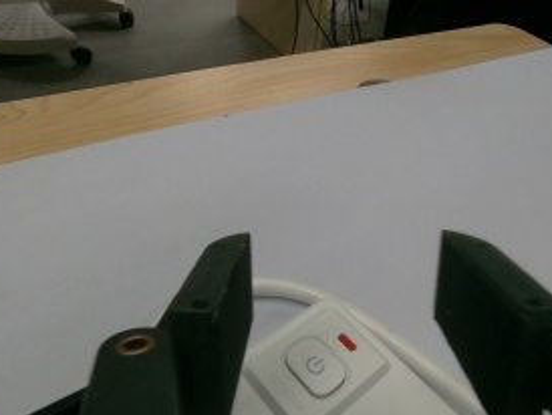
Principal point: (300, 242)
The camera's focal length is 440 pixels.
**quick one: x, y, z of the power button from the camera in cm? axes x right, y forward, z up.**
0.4, 13.4, -3.7

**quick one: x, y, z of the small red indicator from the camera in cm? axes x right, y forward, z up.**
1.4, 14.1, -3.2

